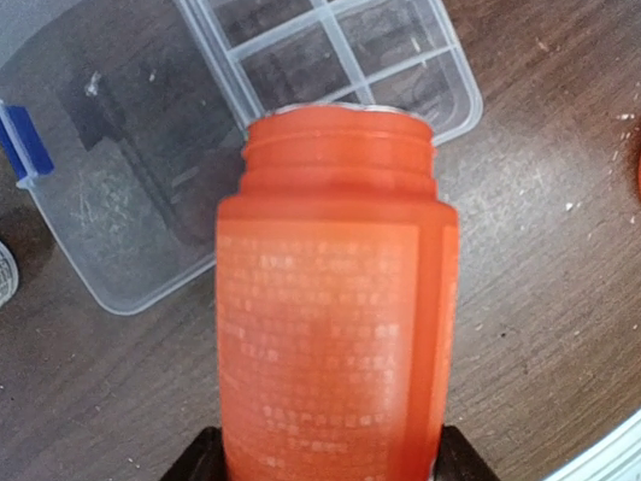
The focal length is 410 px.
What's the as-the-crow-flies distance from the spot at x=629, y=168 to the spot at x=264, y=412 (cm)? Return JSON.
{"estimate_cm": 17.9}

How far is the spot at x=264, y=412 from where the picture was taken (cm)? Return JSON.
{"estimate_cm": 6.9}

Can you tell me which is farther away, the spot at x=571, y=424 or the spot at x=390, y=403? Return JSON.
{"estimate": "spot at x=571, y=424"}

